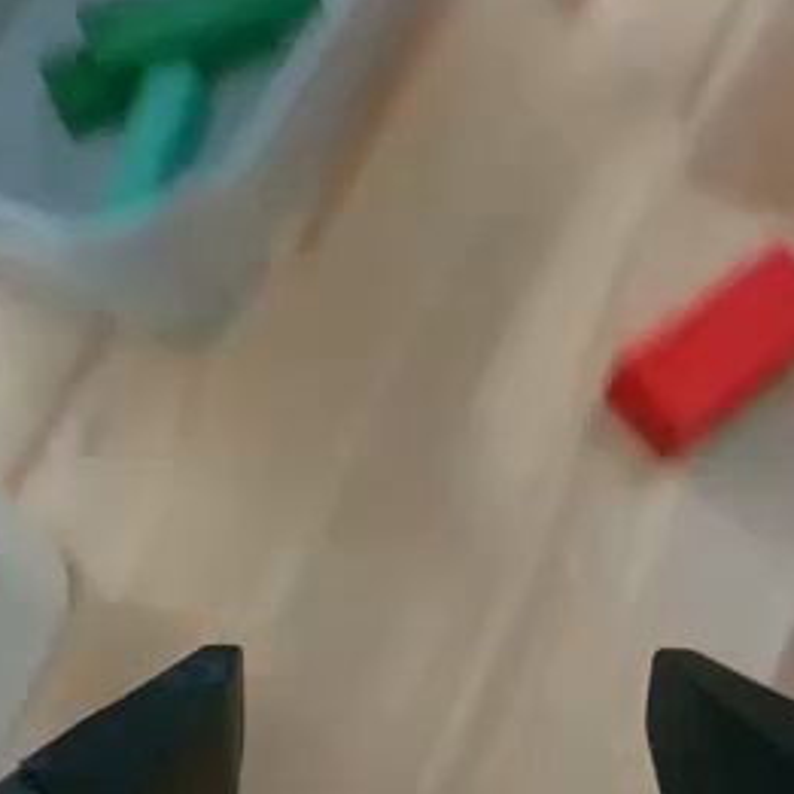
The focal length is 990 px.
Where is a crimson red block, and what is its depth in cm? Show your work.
Pixel: (695, 369)
Edges: (691, 305), (755, 390)
Size in pixels = sqrt((755 - 691)^2 + (390 - 305)^2) = 106 px
True size ≈ 2.9 cm
Depth = focal length * true size / size in pixels = 990 * 2.9 / 106 = 27.1 cm
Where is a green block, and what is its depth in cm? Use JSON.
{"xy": [217, 19], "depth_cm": 30.6}
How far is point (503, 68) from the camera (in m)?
0.329
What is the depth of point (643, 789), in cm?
26.8
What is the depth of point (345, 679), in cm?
28.0
